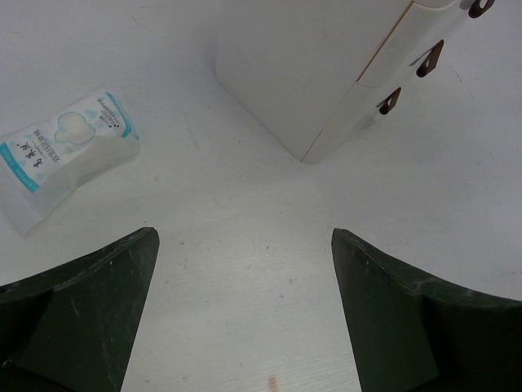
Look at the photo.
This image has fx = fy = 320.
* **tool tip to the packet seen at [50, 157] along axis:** 14.5 centimetres
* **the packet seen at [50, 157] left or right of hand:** Left
